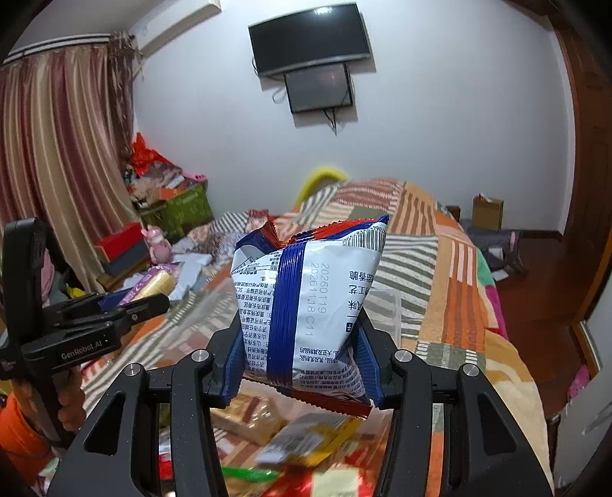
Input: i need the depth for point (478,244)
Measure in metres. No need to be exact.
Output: About 1.11 m.
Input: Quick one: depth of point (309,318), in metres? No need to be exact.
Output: About 0.09 m.
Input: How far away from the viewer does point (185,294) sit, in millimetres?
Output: I'd say 725 mm.
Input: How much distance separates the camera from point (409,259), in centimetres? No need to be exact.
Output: It's about 40 cm away.
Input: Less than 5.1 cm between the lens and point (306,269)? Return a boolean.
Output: false
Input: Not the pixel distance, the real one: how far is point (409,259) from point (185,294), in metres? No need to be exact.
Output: roughly 0.68 m
